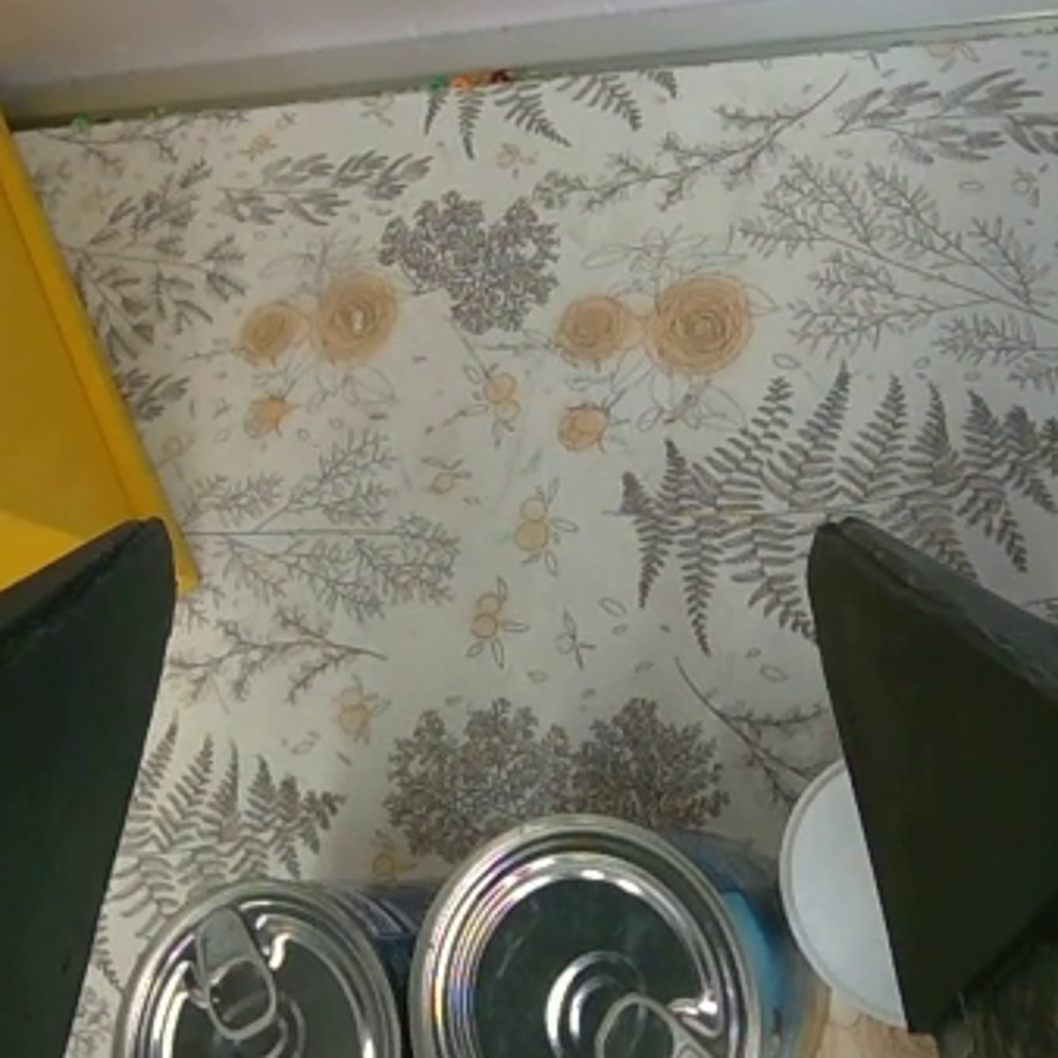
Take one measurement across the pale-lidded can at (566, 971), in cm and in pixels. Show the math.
Real span: about 10.0 cm
Edge pixels: (414, 971), (809, 971)
Span in pixels = 809 - 414 = 395 px
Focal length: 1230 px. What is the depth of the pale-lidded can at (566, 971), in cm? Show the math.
Distance = focal length * real span / span in pixels = 1230 * 10.0 / 395 = 31.1 cm
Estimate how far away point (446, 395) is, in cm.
48.3
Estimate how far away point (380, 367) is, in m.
0.50
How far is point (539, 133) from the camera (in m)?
0.51
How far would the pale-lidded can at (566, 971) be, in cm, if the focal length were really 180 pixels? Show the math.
Distance = focal length * real span / span in pixels = 180 * 10.0 / 395 = 4.6 cm
